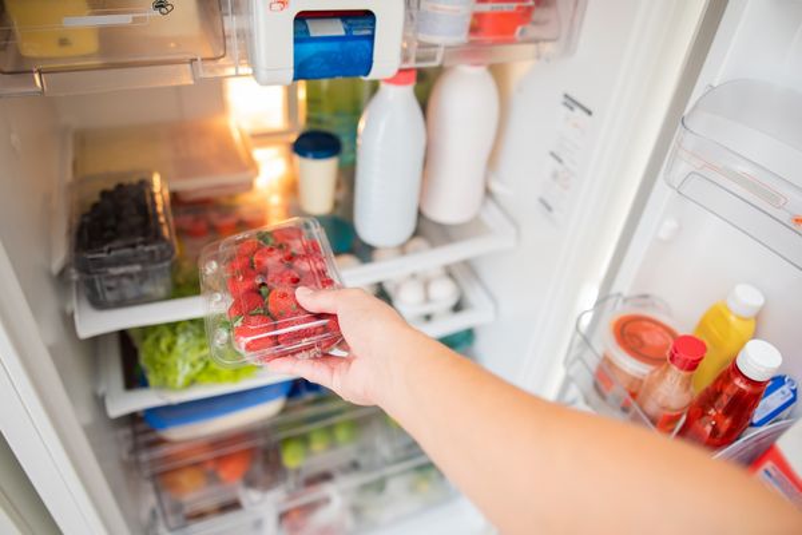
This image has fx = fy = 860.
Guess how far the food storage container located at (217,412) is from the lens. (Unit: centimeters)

127.4 centimeters

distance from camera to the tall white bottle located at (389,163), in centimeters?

110.4 centimeters

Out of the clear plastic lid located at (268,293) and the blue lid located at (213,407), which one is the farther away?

the blue lid

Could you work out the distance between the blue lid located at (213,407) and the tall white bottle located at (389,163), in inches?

18.2 inches

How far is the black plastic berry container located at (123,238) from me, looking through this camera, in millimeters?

1048 millimeters

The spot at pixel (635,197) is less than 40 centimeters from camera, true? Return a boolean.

false

